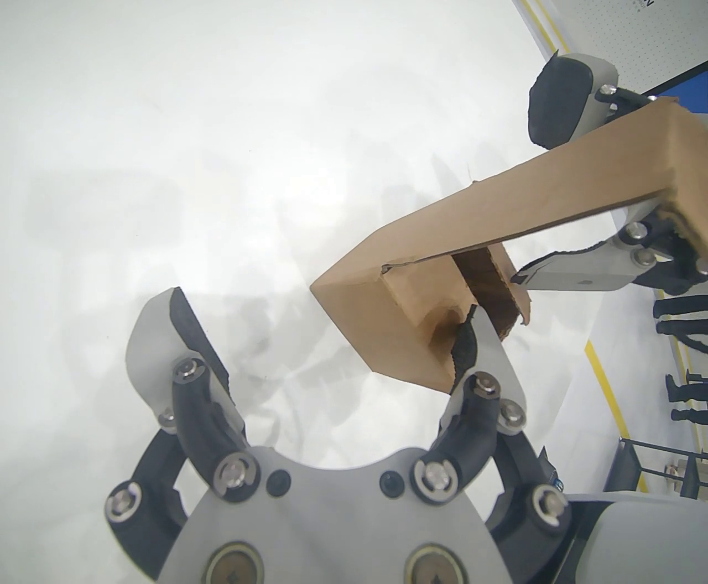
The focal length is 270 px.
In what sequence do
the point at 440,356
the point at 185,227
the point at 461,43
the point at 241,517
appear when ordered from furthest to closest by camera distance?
1. the point at 461,43
2. the point at 185,227
3. the point at 440,356
4. the point at 241,517

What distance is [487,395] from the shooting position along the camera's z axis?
0.254ft

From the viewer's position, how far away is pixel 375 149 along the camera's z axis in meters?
0.213

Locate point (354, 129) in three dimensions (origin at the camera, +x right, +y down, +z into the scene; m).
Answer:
(0.013, -0.132, 0.205)

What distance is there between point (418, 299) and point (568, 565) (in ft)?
1.667

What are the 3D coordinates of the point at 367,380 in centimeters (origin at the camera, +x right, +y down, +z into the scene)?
(2.1, 6.1, 19.2)

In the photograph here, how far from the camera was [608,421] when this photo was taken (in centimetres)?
153.9

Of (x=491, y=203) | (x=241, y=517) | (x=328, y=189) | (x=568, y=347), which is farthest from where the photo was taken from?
(x=568, y=347)

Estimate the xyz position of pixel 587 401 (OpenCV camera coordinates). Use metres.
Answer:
(1.448, 0.610, 1.445)

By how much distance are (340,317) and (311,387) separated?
50 mm

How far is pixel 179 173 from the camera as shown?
14.7cm

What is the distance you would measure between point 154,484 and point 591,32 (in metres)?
3.268

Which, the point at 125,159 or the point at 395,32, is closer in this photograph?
the point at 125,159

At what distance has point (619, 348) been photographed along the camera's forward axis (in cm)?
170.4

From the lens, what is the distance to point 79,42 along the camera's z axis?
0.413 ft

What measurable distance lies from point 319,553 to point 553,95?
9.57 inches

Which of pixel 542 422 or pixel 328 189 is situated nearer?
pixel 328 189

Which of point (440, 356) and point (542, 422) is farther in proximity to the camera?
point (542, 422)

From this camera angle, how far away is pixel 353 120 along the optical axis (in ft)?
0.675

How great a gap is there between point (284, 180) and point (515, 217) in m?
0.143

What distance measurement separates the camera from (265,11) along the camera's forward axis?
179mm

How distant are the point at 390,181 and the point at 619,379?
8.052 ft

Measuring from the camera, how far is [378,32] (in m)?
0.228
